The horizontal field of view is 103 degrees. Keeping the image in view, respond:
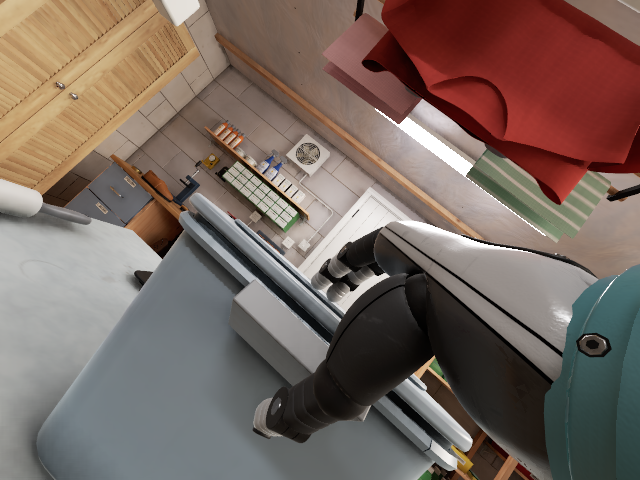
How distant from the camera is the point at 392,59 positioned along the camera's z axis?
50.2 centimetres

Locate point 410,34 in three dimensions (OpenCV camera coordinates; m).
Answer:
(0.165, -0.375, 0.462)

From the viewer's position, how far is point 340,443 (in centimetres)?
19.0

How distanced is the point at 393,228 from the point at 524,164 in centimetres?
50.4

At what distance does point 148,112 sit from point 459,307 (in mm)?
2855

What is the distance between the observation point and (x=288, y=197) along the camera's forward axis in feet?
6.801

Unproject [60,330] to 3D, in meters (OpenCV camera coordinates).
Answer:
(-0.328, 0.114, 0.320)

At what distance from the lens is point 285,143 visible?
7.746 feet

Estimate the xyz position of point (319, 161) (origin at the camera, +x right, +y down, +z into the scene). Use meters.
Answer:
(-0.004, -0.698, 2.250)

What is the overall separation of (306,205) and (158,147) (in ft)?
4.903

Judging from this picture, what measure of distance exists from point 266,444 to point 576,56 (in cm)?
74.2

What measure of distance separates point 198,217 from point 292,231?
199.1 cm

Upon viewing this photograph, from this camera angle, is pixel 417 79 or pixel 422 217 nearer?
pixel 417 79

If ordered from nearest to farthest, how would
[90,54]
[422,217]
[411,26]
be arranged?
[411,26], [90,54], [422,217]

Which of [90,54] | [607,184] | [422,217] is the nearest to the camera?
[607,184]

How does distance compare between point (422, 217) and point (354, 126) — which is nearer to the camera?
point (354, 126)

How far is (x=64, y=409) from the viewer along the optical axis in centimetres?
20.9

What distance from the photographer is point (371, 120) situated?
1.706m

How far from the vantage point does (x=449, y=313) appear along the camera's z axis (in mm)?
64

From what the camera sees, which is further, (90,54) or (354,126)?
(354,126)

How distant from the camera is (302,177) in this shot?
229.8 cm

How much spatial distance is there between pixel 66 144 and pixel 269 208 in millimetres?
1289

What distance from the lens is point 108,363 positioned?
20.8 centimetres
